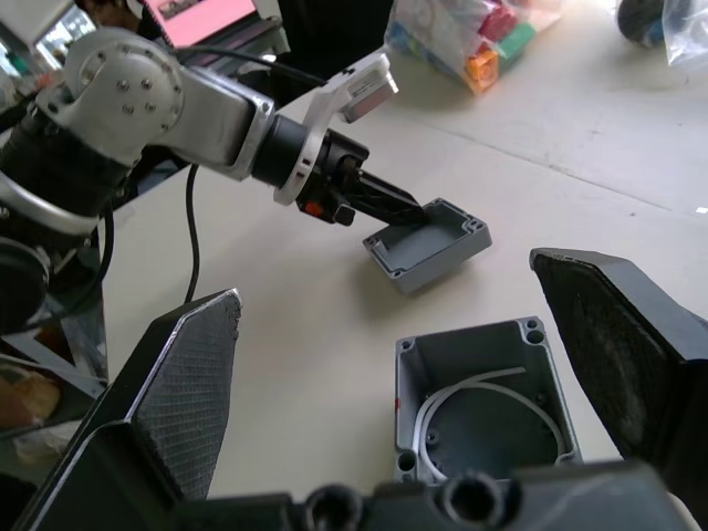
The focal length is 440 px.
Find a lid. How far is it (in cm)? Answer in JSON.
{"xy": [431, 242], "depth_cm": 31.4}
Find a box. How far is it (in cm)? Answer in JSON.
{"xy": [488, 398], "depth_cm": 21.0}
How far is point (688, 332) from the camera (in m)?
0.061
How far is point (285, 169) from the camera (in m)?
0.296
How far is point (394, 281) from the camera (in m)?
0.297
